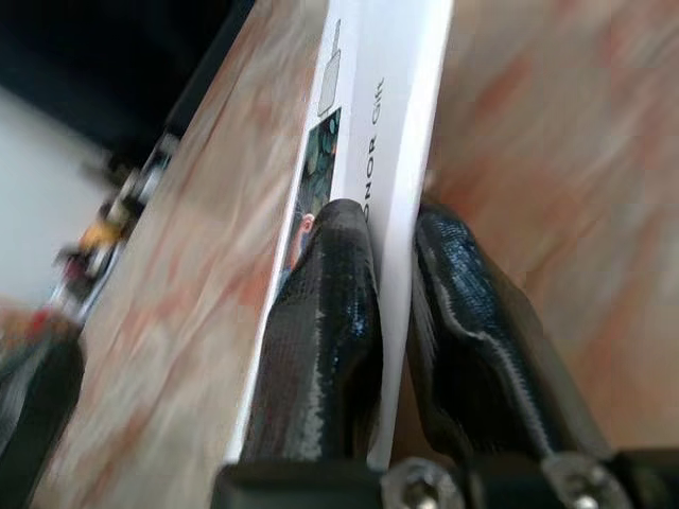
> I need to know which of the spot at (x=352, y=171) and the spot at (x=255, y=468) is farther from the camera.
spot at (x=352, y=171)
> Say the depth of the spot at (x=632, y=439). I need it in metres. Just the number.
0.084
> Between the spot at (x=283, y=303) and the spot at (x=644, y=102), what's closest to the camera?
spot at (x=283, y=303)
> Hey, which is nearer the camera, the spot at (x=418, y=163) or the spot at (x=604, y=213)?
spot at (x=418, y=163)
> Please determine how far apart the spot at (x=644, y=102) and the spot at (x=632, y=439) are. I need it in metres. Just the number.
0.093
